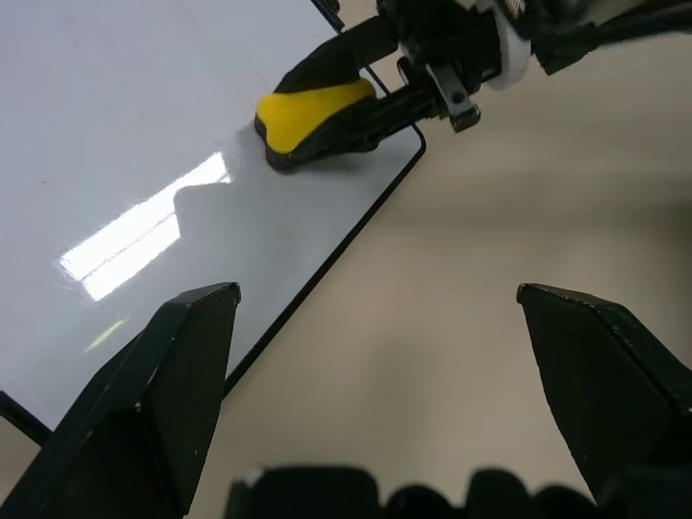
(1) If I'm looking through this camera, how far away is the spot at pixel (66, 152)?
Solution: It's roughly 16.5 centimeters from the lens.
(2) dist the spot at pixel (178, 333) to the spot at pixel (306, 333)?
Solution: Around 13.5 centimeters, point to point.
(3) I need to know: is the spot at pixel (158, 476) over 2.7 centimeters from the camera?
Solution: Yep.
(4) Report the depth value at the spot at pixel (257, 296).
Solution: 19.2 centimeters from the camera.
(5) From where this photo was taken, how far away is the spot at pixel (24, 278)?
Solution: Maybe 14.4 centimeters.
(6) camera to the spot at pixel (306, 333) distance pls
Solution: Roughly 20.1 centimeters from the viewpoint.
